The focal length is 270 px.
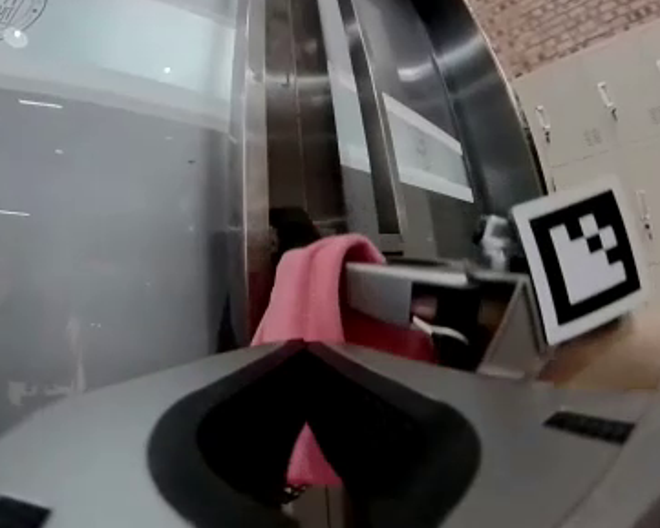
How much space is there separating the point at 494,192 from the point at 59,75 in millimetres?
1195

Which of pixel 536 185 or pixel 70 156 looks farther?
pixel 536 185

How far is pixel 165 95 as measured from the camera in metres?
0.24

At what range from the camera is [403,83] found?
703 mm

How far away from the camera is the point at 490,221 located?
18.0 cm

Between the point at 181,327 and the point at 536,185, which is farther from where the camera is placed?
the point at 536,185

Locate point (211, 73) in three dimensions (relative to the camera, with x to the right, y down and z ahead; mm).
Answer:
(-153, -249, 284)

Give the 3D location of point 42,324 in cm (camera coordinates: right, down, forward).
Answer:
(-24.6, 6.8, 16.9)

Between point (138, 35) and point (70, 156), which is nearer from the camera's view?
point (70, 156)

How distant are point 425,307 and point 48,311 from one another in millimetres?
298

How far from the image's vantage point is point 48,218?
0.17 meters

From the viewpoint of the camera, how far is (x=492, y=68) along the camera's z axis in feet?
2.84

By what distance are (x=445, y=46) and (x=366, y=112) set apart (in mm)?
982

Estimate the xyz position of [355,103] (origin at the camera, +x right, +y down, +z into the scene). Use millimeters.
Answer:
(60, -323, 499)

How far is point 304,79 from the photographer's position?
392 millimetres

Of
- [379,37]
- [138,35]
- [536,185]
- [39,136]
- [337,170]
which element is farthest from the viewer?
[536,185]

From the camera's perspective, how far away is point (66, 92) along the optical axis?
0.548ft

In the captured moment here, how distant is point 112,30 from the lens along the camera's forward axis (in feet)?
0.62

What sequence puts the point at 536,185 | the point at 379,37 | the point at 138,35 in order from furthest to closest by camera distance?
the point at 536,185 → the point at 379,37 → the point at 138,35

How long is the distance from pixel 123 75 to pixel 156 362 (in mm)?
317

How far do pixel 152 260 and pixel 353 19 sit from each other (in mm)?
555

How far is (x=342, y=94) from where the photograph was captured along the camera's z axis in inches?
18.55
